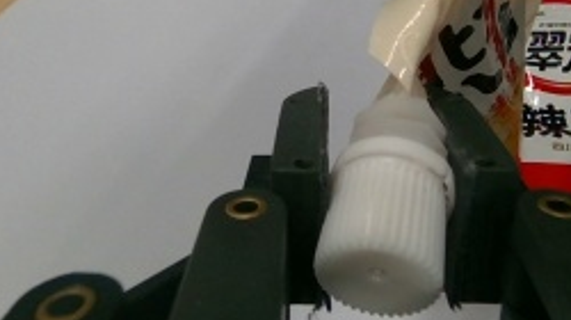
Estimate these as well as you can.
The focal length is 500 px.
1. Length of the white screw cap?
3.9 centimetres or so.
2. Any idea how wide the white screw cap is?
About 1.9 centimetres, judging by the image.
